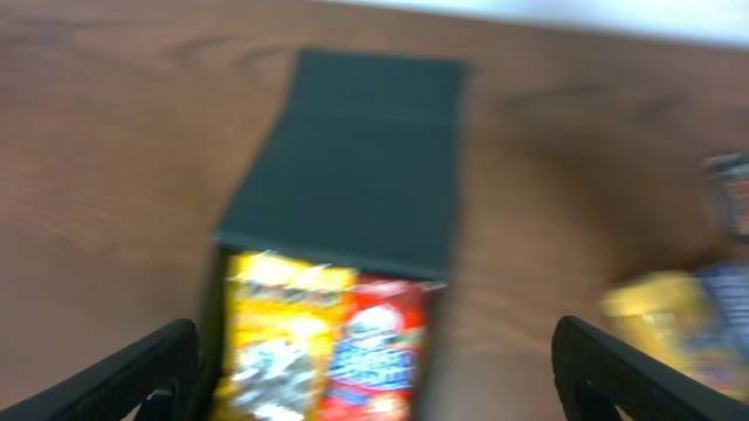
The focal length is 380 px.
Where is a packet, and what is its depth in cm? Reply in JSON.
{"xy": [378, 350], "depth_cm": 27.8}
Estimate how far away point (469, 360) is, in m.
0.35
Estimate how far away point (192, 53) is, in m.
0.46
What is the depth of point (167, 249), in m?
0.41
